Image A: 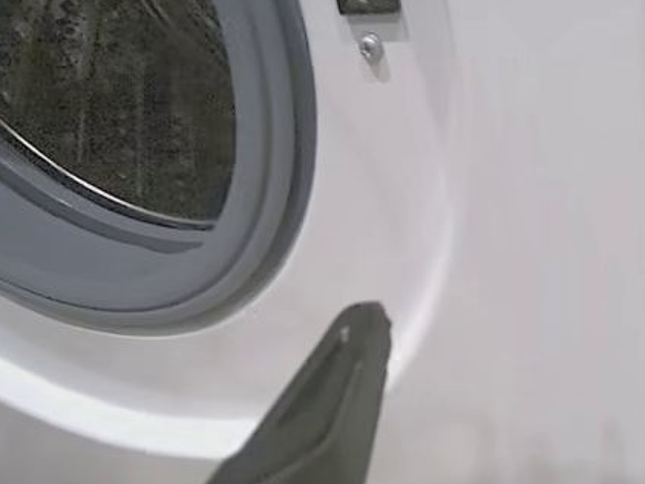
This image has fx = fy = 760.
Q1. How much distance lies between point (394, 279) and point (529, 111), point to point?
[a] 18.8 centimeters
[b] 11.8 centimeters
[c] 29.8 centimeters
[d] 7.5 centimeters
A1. b

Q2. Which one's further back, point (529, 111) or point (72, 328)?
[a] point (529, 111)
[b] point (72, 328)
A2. b

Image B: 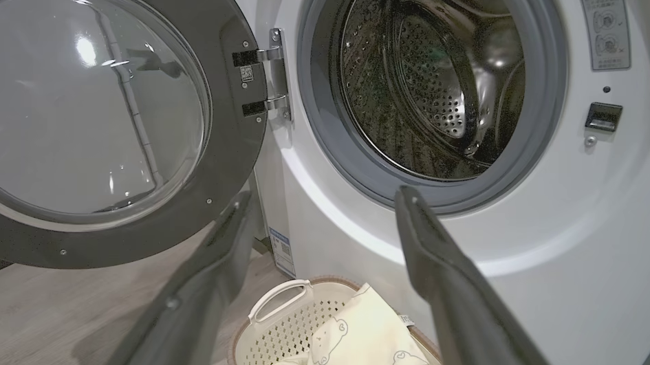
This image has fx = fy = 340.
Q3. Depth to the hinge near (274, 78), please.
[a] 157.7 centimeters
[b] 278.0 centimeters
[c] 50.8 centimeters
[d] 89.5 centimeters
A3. c

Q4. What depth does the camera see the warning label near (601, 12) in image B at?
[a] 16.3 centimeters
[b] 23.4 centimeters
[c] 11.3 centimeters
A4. b

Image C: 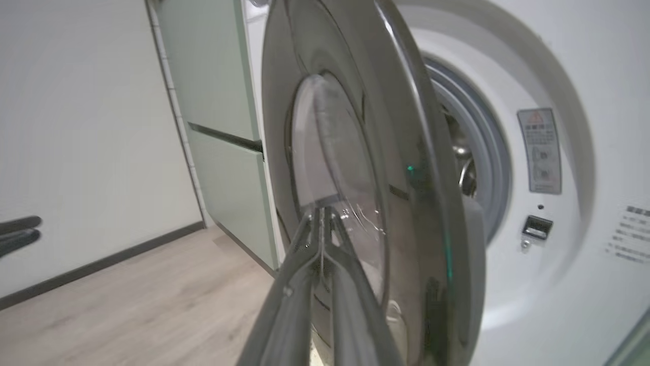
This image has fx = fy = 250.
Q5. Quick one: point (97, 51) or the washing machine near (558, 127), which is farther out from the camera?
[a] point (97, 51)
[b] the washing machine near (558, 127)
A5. a

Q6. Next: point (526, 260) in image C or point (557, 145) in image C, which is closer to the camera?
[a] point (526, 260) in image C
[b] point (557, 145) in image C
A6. b

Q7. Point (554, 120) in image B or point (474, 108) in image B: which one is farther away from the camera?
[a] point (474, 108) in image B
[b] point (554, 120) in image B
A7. a

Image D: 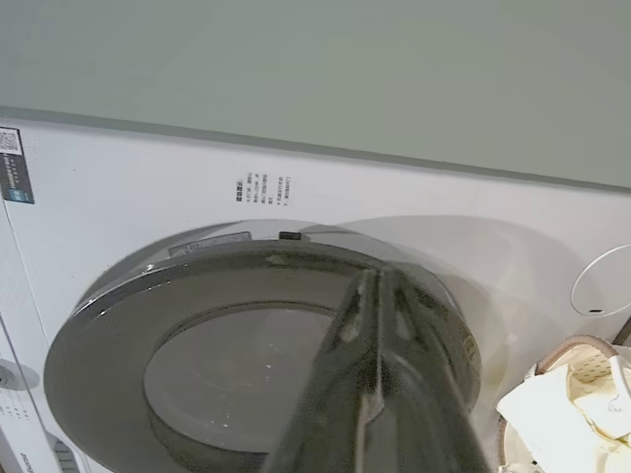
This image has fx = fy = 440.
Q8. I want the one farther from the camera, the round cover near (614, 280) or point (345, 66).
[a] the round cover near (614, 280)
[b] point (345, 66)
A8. a

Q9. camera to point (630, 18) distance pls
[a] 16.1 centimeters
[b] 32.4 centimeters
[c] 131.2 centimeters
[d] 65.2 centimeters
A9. b

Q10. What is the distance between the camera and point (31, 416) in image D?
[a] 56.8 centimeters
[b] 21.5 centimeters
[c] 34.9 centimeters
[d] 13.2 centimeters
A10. a

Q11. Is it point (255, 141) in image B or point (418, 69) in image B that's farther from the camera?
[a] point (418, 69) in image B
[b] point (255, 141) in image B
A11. a

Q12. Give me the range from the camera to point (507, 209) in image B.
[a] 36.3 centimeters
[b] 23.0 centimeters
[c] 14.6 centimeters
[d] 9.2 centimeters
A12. a

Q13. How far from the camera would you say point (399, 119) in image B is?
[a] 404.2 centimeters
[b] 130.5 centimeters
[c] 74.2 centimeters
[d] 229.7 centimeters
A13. c

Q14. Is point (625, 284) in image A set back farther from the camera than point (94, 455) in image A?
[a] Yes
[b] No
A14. b

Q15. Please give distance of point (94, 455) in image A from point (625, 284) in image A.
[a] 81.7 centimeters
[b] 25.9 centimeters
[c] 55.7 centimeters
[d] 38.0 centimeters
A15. d

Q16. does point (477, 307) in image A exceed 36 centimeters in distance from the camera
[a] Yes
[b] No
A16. b

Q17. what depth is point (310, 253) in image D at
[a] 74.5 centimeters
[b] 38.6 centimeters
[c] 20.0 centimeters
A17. b

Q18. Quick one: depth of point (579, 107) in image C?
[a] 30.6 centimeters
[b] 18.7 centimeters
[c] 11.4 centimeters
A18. b

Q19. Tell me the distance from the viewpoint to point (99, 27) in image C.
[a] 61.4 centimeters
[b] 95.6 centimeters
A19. b

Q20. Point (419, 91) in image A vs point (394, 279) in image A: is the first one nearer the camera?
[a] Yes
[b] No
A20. a

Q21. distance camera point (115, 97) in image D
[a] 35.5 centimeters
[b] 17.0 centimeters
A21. a

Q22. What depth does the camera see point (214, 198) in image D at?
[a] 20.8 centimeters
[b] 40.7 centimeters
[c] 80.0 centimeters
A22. b

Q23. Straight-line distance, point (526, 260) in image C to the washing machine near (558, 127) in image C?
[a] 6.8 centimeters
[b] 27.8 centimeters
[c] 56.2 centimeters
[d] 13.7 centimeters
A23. d

